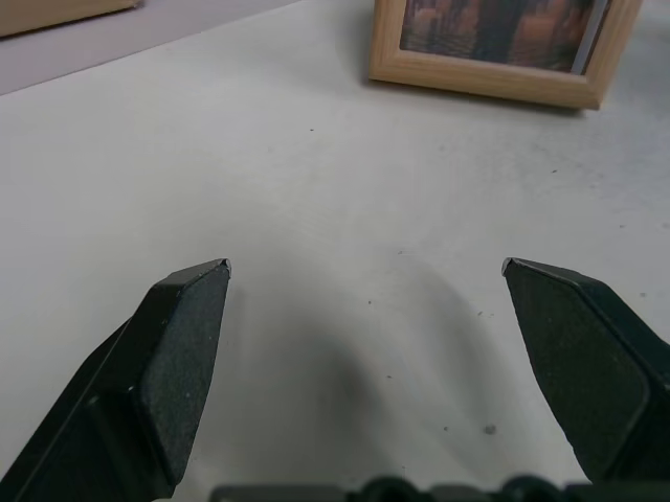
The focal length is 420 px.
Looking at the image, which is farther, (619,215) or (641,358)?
(619,215)

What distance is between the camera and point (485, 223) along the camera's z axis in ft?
0.508

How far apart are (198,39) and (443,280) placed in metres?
0.217

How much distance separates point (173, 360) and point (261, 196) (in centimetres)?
10.0

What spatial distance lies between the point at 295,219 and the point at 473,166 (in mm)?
81

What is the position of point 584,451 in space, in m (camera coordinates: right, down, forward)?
(0.044, 0.035, 0.072)

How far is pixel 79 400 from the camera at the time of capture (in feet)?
0.191

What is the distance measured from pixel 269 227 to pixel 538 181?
0.370 ft

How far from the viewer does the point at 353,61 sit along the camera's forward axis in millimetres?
230

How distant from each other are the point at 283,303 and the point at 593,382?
0.086 meters

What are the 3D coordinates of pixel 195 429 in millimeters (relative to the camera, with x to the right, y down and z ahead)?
(-27, 34, 78)

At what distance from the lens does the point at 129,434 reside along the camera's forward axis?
2.41 inches

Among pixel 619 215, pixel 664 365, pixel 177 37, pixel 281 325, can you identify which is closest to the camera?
pixel 664 365

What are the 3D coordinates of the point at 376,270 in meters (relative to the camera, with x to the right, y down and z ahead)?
(0.014, 0.006, 0.140)

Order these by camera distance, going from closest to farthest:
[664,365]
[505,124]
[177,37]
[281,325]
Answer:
[664,365], [281,325], [505,124], [177,37]

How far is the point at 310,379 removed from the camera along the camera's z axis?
0.115 metres

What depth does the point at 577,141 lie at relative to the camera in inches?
7.49

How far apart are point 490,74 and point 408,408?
0.164 m

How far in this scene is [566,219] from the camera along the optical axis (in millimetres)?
158

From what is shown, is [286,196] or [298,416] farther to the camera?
[286,196]

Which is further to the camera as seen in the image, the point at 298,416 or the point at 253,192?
the point at 253,192

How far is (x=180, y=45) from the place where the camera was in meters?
0.247

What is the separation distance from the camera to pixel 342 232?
15.0 cm
